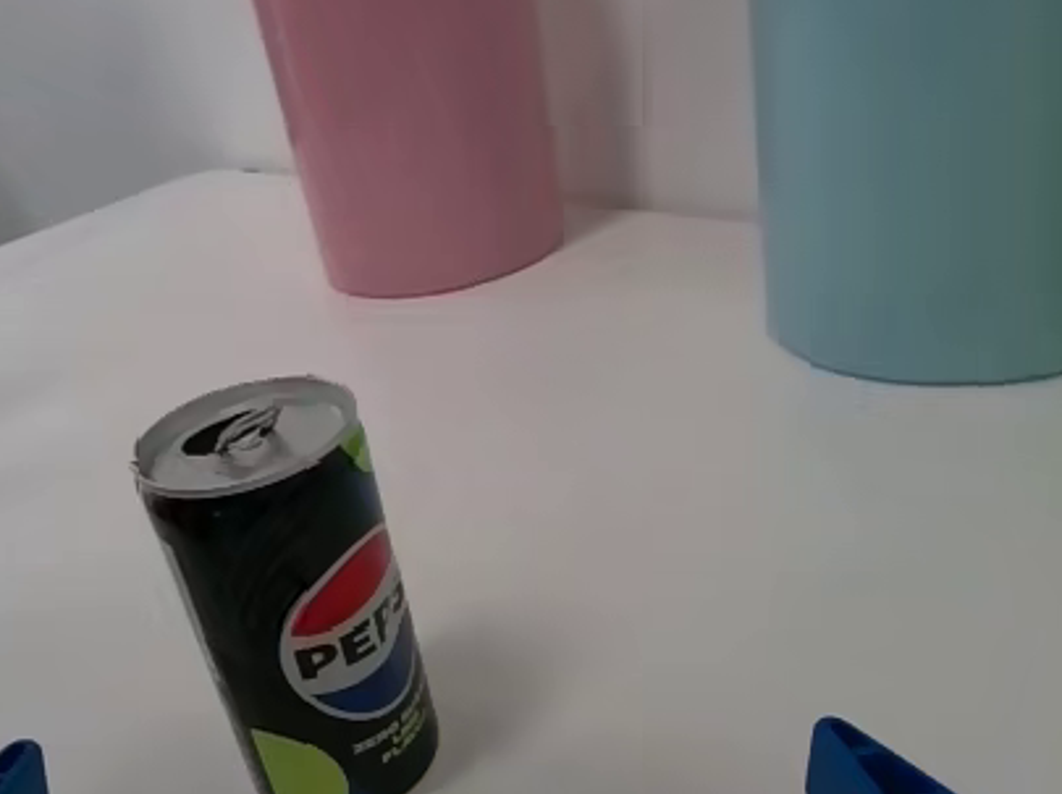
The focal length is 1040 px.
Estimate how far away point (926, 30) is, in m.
0.327
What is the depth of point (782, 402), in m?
0.400
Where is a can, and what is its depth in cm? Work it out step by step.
Location: (292, 606)
Endpoints: (196, 638), (400, 570)
Apparent span = sqrt((400 - 196)^2 + (638 - 570)^2) = 215 px
Actual span: about 4.9 cm
Depth = focal length * actual span / apparent span = 1040 * 4.9 / 215 = 23.7 cm
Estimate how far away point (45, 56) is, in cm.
111.7
